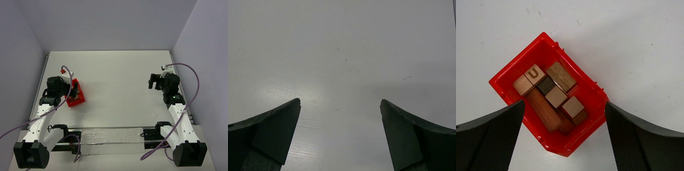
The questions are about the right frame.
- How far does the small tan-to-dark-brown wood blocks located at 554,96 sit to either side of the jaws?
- Left 2.3cm.
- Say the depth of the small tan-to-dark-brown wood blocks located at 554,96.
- About 25.6cm.
